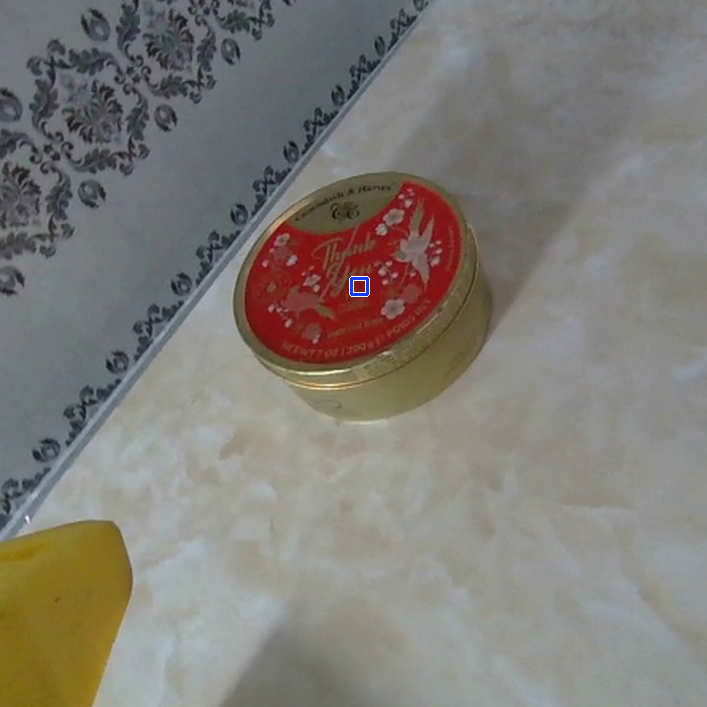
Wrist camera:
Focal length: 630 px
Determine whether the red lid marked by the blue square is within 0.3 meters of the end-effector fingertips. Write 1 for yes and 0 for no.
1
